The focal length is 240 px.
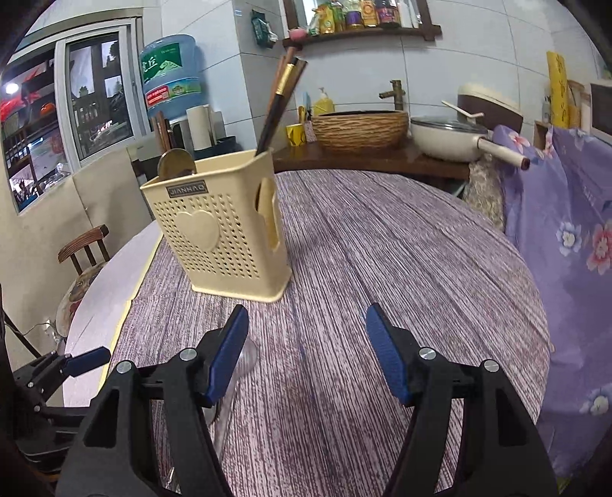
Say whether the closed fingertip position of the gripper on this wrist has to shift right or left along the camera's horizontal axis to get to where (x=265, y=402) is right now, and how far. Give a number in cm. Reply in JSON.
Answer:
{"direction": "left", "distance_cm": 3.5}

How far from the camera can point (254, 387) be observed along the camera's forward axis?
0.569ft

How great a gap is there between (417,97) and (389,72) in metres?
0.176

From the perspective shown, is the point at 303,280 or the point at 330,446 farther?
the point at 303,280

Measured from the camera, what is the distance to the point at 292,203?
46.8 centimetres

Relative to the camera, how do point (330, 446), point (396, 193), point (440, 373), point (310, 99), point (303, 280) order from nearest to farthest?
point (440, 373) → point (330, 446) → point (303, 280) → point (396, 193) → point (310, 99)

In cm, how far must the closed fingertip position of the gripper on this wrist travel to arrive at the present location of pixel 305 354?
9.1

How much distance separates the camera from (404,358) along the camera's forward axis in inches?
2.85

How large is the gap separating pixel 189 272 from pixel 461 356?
314 mm

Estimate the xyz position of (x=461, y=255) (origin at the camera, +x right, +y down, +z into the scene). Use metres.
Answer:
(0.210, 0.011, 0.270)

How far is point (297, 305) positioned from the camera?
248mm

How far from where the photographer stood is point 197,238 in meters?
0.224

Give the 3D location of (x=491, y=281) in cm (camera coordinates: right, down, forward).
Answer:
(22.7, 4.2, 22.2)

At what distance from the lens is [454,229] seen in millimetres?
320

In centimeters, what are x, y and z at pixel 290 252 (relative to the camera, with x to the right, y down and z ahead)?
(-2.3, 0.8, 33.1)

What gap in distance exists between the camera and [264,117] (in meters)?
0.893

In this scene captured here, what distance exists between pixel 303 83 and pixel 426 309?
1.214 meters

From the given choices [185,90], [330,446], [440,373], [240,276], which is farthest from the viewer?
[185,90]

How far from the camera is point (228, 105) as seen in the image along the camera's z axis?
822mm

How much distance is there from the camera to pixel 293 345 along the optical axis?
20.7 centimetres

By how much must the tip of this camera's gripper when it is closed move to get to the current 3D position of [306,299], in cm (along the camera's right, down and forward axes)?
(-0.2, 2.1, 12.5)

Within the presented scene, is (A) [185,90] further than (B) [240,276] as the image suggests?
Yes

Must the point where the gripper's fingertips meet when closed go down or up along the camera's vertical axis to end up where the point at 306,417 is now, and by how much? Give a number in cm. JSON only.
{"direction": "down", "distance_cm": 9.5}

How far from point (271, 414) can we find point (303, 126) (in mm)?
1117

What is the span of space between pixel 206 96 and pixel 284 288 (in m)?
0.998

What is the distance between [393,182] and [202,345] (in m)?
0.520
